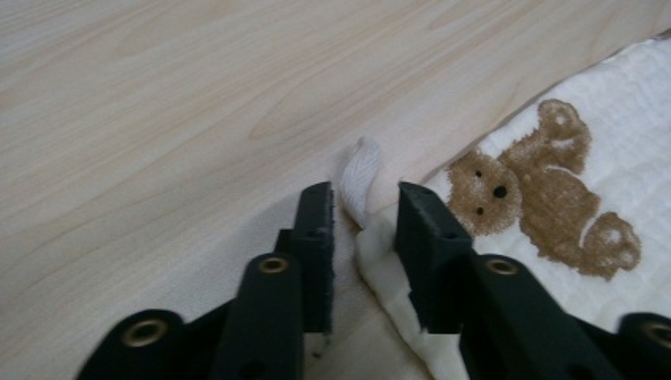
Question: Of the two, the cloth at pixel (x=632, y=119) and point (x=654, y=265), which is closest to the camera?
Answer: point (x=654, y=265)

Question: Estimate the camera's range to the small white loop tag at pixel (x=360, y=179). In inches, please. Just the number.
Answer: 4.7

Question: camera to point (x=238, y=228) distance pls
In inches, please. Just the number.
Answer: 4.4

Question: Which of these two is further from the camera: point (x=309, y=293), point (x=390, y=51)?
Answer: point (x=390, y=51)

Question: Find the distance between point (x=10, y=133) and the camera. In inches, please. Just the number.
Answer: 4.8

Question: What's the distance to point (x=178, y=133) from the camera position in inches? Just the number.
Answer: 5.0

Question: What is the depth value of point (x=589, y=205) in inches? Just the number.
Answer: 4.9

